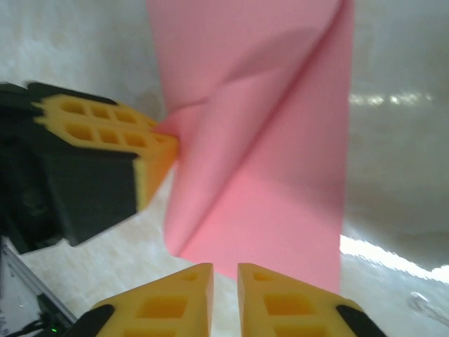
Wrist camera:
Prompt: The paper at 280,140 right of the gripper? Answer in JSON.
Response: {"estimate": true}

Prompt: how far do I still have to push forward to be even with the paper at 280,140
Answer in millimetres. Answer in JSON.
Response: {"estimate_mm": 38}

